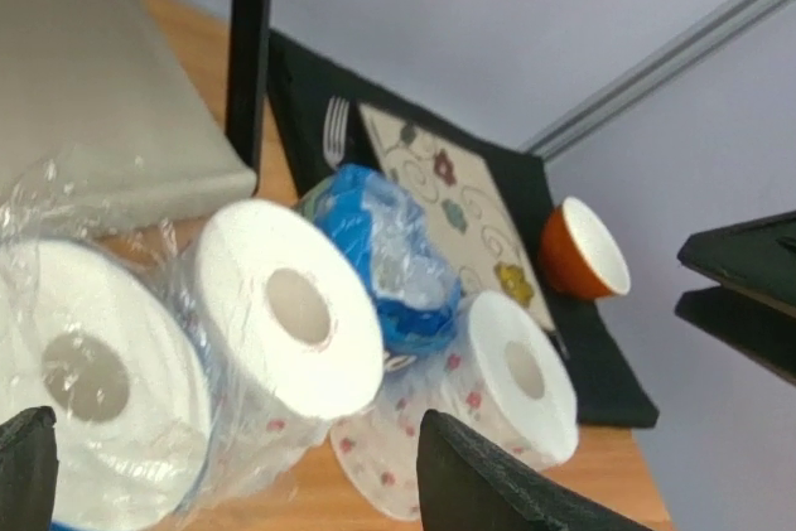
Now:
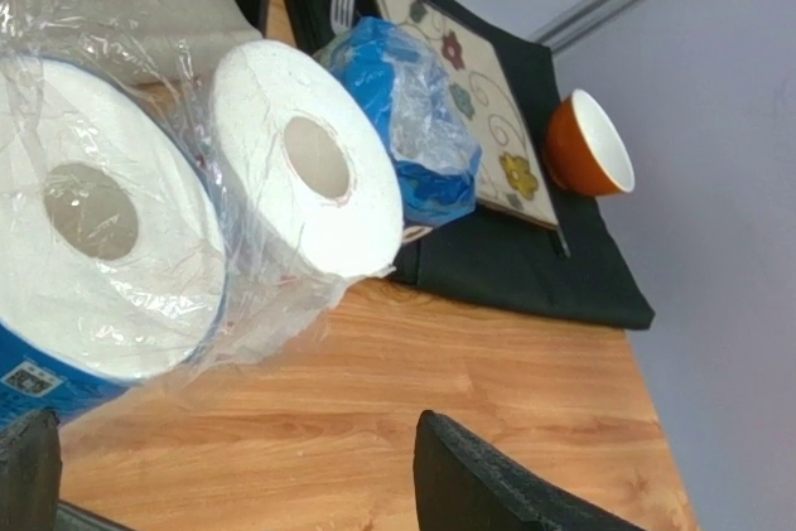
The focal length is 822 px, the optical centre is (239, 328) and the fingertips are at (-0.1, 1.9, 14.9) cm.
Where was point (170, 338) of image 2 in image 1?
[158, 495]
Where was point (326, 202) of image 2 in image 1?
[307, 348]
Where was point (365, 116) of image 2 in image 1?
[345, 261]
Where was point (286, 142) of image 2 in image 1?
[269, 295]
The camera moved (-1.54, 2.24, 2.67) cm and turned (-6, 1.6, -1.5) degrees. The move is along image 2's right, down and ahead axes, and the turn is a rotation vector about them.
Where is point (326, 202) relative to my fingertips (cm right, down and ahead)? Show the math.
Same point in image 1: (307, 348)
Lens distortion: small
Corrected for the turn = (307, 348) rotated by (6, -1.6, 1.5) degrees = (285, 263)
Shift in y = 263 - 202 = 61 px
Pixels from centre = 263 - 328 = -65 px
Depth = (focal length × move down - pixels from centre × move ahead) / shift = (822 × 2.24 - (-65) × 2.67) / 61 = (1841.28 - (-173.55)) / 61 = 2014.83 / 61 = 33.0 cm
Right of the camera = (x - centre x) × depth / focal length = (326 - 239) × 33.0 / 822 = 3.5 cm
Down from the camera = (y - centre y) × depth / focal length = (202 - 328) × 33.0 / 822 = -5.1 cm
Offset = (right, down, depth) - fingertips = (3.5, -5.1, 33.0) - (-0.1, 1.9, 14.9) = (3.6, -7.0, 18.1) cm
Is that point where the fingertips would close? no
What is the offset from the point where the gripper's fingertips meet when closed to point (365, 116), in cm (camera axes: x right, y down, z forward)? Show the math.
Same point in image 1: (345, 261)
Lens distortion: small
Corrected for the turn = (345, 261) rotated by (6, -1.6, 1.5) degrees = (326, 176)
Shift in y = 176 - 116 = 60 px
Pixels from centre = 176 - 328 = -152 px
Depth = (focal length × move down - pixels from centre × move ahead) / shift = (822 × 2.24 - (-152) × 2.67) / 60 = (1841.28 - (-405.84)) / 60 = 2247.12 / 60 = 37.5 cm
Right of the camera = (x - centre x) × depth / focal length = (365 - 239) × 37.5 / 822 = 5.7 cm
Down from the camera = (y - centre y) × depth / focal length = (116 - 328) × 37.5 / 822 = -9.7 cm
Offset = (right, down, depth) - fingertips = (5.7, -9.7, 37.5) - (-0.1, 1.9, 14.9) = (5.8, -11.6, 22.6) cm
Is that point where the fingertips would close? no
